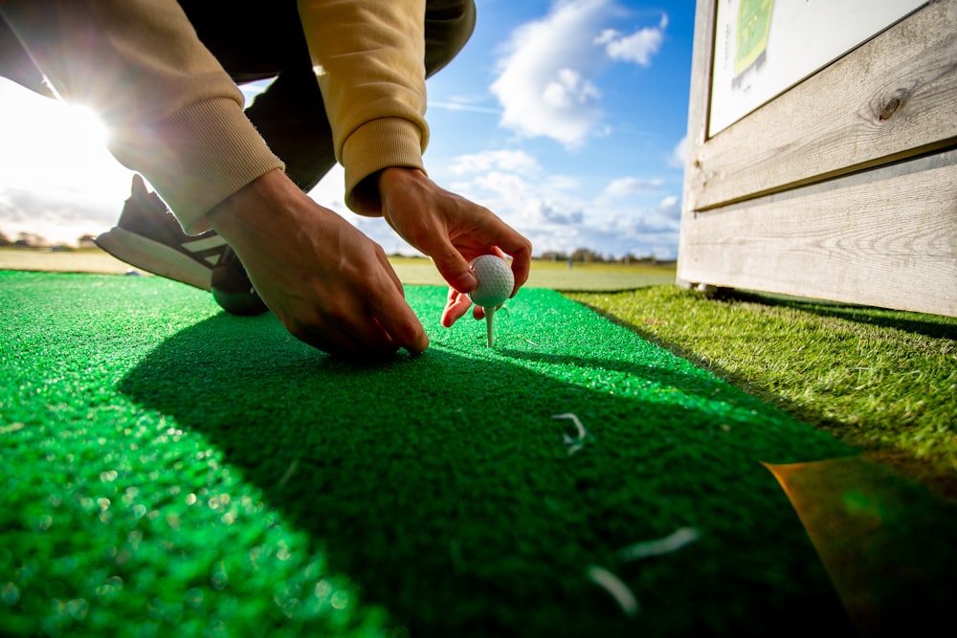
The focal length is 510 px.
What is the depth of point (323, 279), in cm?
37.7
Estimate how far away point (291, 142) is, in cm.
79.9
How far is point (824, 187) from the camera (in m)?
0.686
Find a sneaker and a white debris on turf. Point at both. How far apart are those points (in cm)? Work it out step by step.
Sneaker: pixel (178, 252), depth ~ 69.3 cm
White debris on turf: pixel (659, 544), depth ~ 20.9 cm
Offset in the image plane ~ 51.8 cm
Depth offset = 69.3 - 20.9 = 48.4 cm
Total distance = sqrt(offset in the image plane**2 + depth offset**2) = sqrt(51.8**2 + 48.4**2) = 70.9 cm
